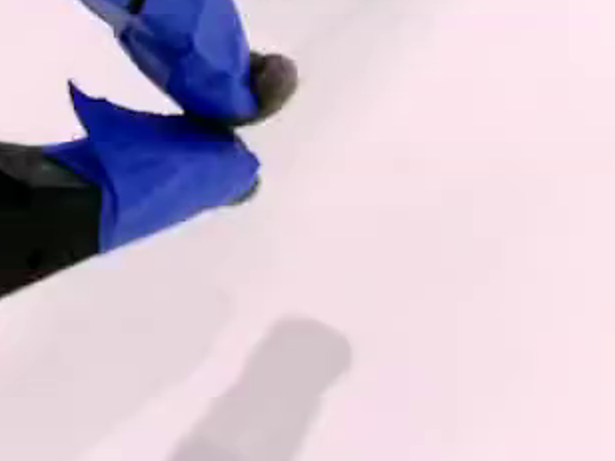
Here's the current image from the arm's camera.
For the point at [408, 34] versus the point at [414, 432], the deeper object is the point at [408, 34].
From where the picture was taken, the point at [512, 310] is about 138 mm away.
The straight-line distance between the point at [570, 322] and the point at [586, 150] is 38 mm.
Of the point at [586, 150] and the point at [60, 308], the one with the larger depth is the point at [60, 308].
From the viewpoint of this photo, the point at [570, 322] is 132 mm away.
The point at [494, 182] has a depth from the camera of 157 mm.
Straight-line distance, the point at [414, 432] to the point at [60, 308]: 97 mm.
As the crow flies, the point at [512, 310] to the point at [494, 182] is 30 mm.
